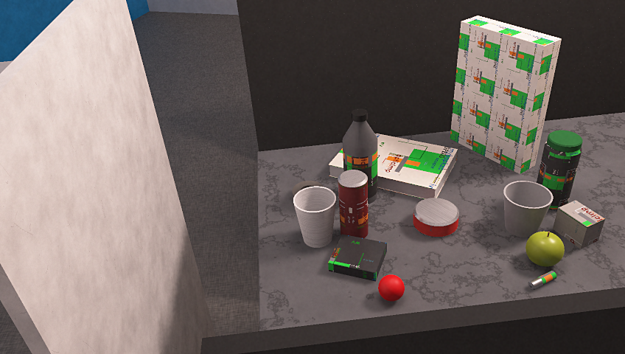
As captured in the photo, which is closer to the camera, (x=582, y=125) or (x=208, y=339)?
(x=208, y=339)

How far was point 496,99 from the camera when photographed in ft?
3.62

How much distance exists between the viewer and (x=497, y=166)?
3.796 ft

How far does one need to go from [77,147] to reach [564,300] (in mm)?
638

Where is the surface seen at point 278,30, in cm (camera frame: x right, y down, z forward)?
(-8.5, -37.3, 132.9)

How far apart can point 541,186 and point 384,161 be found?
326 mm

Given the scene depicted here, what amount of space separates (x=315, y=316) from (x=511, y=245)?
1.261ft

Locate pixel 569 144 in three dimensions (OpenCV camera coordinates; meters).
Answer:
(0.463, -0.059, 0.941)

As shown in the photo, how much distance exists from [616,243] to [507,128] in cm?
30.9

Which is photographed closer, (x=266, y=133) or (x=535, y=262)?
(x=535, y=262)

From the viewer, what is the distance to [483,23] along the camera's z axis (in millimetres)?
1082

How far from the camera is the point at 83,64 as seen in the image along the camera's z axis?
2.608ft

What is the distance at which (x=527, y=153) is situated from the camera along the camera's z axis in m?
1.10

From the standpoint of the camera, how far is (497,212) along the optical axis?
102.7 centimetres

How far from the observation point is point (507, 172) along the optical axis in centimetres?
113.4

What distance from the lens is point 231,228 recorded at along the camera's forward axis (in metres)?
2.27

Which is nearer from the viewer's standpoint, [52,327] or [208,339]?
[208,339]
